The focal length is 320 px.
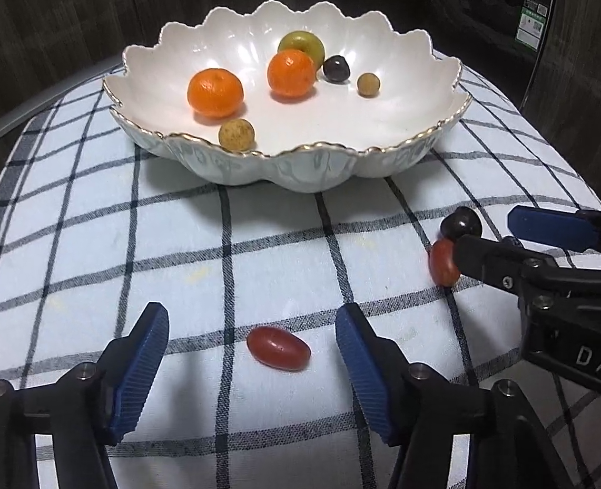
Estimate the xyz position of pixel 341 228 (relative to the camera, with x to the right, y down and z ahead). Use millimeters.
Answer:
(25, -10, 197)

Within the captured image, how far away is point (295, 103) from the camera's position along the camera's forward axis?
0.875 feet

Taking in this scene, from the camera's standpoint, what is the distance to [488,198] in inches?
8.49

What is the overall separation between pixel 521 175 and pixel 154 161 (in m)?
0.307

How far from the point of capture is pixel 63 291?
15.7 centimetres

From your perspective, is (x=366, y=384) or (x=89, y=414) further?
(x=366, y=384)

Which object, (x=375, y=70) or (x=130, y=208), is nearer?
(x=130, y=208)

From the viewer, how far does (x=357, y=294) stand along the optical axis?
0.171 metres

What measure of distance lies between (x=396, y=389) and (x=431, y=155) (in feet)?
0.702

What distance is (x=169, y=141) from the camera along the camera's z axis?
0.144 meters

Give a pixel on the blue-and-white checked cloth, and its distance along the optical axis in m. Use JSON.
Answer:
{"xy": [203, 246], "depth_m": 0.185}

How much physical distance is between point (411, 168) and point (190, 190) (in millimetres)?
163

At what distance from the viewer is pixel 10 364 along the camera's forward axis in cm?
12.2

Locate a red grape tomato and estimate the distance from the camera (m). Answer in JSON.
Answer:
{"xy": [279, 347], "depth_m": 0.139}

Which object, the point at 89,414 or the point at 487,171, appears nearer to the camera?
the point at 89,414

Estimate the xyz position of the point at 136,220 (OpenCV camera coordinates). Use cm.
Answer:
(-10.6, -1.5, 19.2)

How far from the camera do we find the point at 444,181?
225mm

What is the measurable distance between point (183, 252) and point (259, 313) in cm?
6.0

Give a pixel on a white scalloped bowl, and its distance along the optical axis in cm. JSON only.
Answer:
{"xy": [293, 154], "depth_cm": 13.9}

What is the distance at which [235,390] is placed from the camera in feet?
0.451
